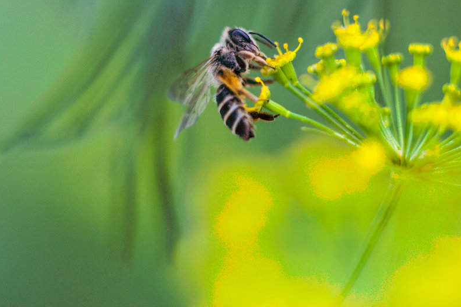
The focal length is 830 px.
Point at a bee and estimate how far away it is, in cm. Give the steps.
Position in the image: (225, 81)
Edges: (174, 138), (253, 33)
Size in pixels = √((253 - 174)² + (138 - 33)²) = 131 px
Actual size ≈ 1.2 cm
Depth = focal length · actual size / size in pixels = 830 · 1.2 / 131 = 7.6 cm
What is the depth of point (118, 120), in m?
0.057
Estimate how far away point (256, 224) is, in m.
0.090
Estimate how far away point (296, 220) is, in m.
0.092
